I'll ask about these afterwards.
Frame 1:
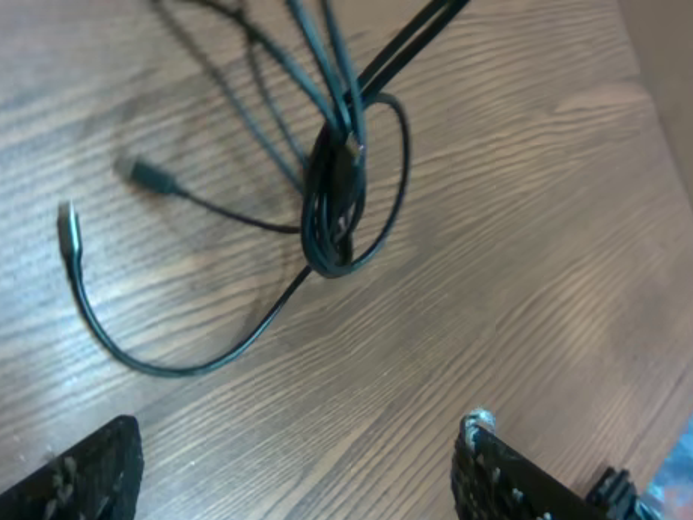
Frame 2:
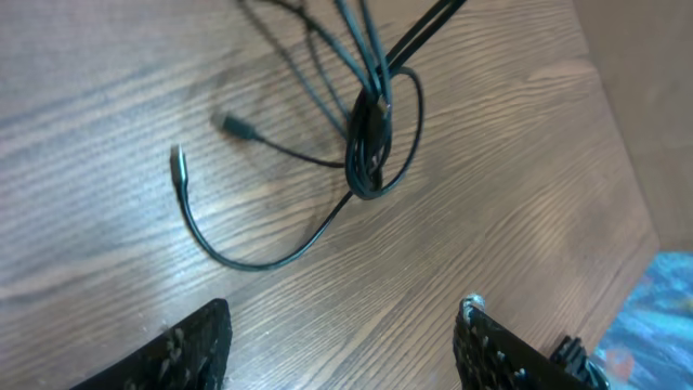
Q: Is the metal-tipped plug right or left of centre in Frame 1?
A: Left.
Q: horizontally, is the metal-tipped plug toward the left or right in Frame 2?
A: Left.
